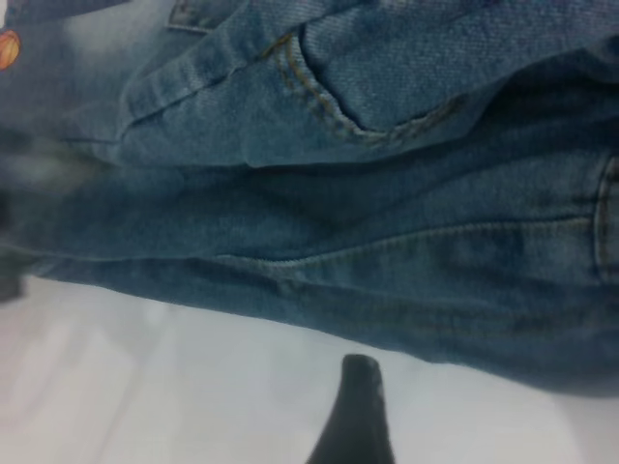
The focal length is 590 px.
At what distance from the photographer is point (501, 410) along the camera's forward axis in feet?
0.780

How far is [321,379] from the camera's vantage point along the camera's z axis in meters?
0.283

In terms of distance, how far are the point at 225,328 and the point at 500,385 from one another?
0.149m

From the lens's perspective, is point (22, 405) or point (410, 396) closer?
point (410, 396)

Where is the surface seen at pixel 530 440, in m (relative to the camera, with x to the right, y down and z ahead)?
(0.087, 0.078, 0.228)

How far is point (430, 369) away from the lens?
25.5cm

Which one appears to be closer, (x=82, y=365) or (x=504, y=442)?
(x=504, y=442)

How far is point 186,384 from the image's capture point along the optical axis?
33.3 centimetres

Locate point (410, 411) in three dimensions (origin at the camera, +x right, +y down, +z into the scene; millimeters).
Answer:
(46, 76, 257)

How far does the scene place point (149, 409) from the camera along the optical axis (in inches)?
13.58

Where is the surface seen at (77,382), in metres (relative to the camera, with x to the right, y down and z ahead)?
(-0.148, 0.095, 0.388)

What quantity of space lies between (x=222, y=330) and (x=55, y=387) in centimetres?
15.2

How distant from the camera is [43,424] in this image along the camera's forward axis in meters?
0.396

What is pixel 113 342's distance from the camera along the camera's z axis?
37.6cm

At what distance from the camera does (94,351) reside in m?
0.385

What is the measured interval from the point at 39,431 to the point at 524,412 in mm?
316

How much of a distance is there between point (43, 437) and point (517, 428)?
30.8 cm

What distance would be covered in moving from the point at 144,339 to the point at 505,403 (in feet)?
0.707

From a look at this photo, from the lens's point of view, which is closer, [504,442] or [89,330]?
[504,442]

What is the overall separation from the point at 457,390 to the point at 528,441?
3.3cm

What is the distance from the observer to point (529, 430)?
0.230 m
